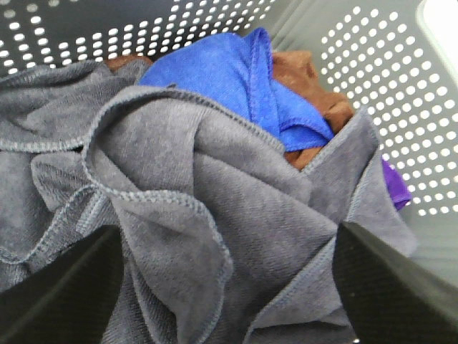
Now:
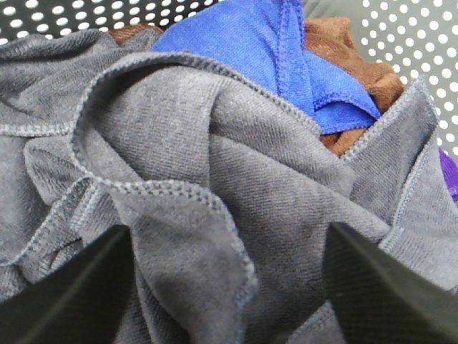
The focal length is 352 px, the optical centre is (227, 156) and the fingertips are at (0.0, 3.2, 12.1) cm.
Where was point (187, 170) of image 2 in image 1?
[176, 182]
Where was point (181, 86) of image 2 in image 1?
[171, 115]
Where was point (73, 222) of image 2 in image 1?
[79, 225]
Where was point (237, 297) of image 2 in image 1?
[217, 275]
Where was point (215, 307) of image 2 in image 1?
[198, 289]
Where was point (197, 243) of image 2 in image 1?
[185, 240]
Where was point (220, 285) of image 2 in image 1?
[203, 272]
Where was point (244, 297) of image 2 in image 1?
[222, 275]
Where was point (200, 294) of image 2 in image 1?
[187, 280]
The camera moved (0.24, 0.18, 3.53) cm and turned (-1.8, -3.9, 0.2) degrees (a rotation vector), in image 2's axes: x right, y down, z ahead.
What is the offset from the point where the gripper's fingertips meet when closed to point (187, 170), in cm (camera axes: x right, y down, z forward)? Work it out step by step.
Same point in image 1: (176, 182)
Lens distortion: small
Without the rotation = (176, 182) rotated by (1.8, 3.9, -0.2) degrees = (200, 171)
Disparity in x = 200 - 187 = 13 px
Pixels from centre = 200 - 227 = -27 px
Depth = (focal length * move right - pixels from centre * move ahead) / disparity = (352 * 0.24 - (-27) * 3.53) / 13 = (84.48 - (-95.31)) / 13 = 179.79 / 13 = 13.8 cm
Right of the camera = (x - centre x) * depth / focal length = (187 - 227) * 13.8 / 352 = -1.6 cm
Down from the camera = (y - centre y) * depth / focal length = (170 - 156) * 13.8 / 352 = 0.5 cm
Offset = (right, down, depth) - fingertips = (-1.6, 0.5, 13.8) - (0.0, 3.2, 12.1) = (-1.6, -2.7, 1.7) cm
Between the fingers? no
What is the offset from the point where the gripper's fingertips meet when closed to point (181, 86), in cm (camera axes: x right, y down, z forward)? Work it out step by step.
Same point in image 1: (171, 115)
Lens distortion: small
Without the rotation = (171, 115) rotated by (1.8, 3.9, -0.2) degrees = (195, 104)
Disparity in y = 104 - 86 = 18 px
Pixels from centre = 104 - 156 = -52 px
Depth = (focal length * move down - pixels from centre * move ahead) / disparity = (352 * 0.18 - (-52) * 3.53) / 18 = (63.36 - (-183.56)) / 18 = 246.92 / 18 = 13.7 cm
Right of the camera = (x - centre x) * depth / focal length = (181 - 227) * 13.7 / 352 = -1.8 cm
Down from the camera = (y - centre y) * depth / focal length = (86 - 156) * 13.7 / 352 = -2.7 cm
Offset = (right, down, depth) - fingertips = (-1.8, -2.7, 13.7) - (0.0, 3.2, 12.1) = (-1.8, -5.9, 1.6) cm
Between the fingers? no
